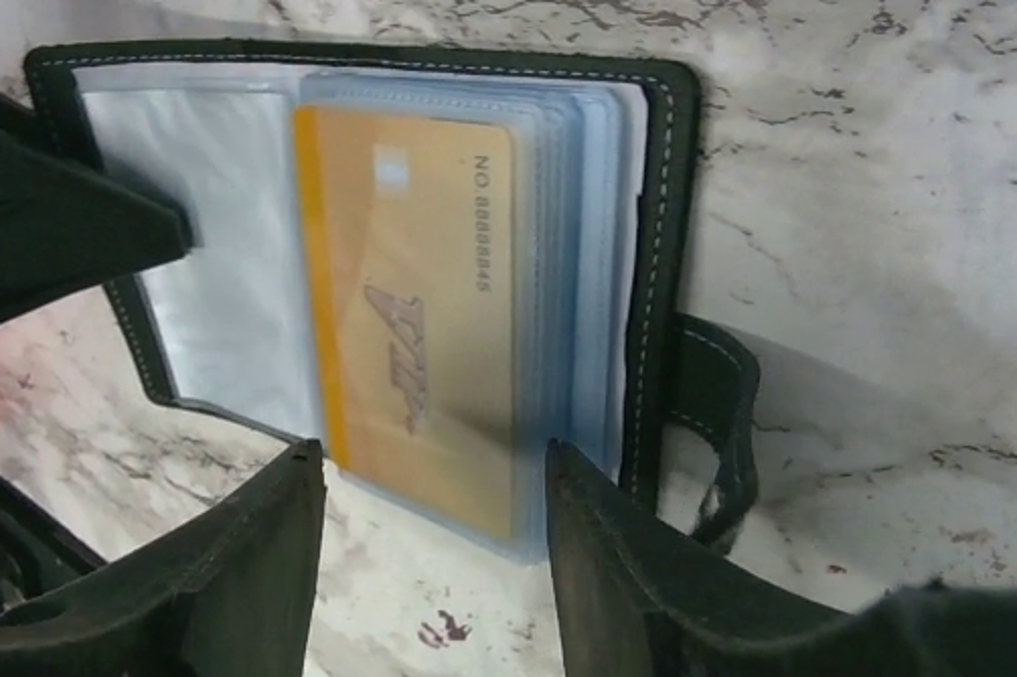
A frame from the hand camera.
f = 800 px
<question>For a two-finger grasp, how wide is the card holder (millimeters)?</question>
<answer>It's about 95 millimeters across.</answer>
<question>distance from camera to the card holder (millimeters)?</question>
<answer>That's 179 millimeters.</answer>
